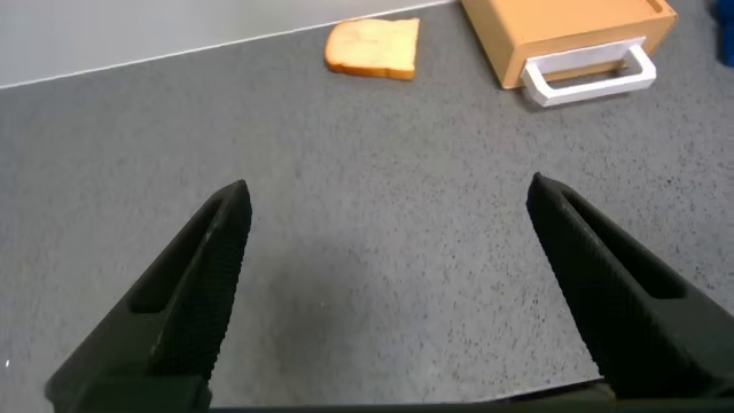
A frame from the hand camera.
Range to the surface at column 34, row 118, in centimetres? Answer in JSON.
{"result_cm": 54.4}
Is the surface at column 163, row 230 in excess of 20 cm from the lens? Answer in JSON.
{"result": true}
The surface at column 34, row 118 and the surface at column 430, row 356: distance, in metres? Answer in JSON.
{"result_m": 0.643}
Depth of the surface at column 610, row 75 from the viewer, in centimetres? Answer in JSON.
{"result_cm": 49.2}
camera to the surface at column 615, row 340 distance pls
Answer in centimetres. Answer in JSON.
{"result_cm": 8.1}
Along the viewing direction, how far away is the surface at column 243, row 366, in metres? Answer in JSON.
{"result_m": 0.366}
